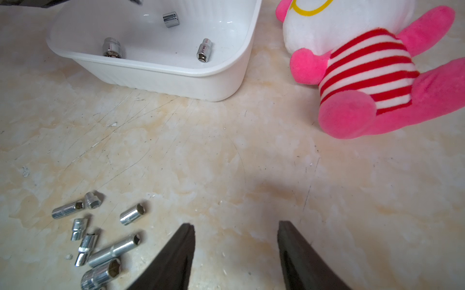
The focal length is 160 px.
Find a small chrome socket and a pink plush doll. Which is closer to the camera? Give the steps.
Small chrome socket: at (204, 51), depth ≈ 22.9 cm
Pink plush doll: at (352, 49), depth ≈ 14.6 cm
Depths: 14.6 < 22.9
Answer: pink plush doll
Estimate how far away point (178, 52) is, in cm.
25.1
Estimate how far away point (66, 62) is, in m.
0.270
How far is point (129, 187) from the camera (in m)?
0.190
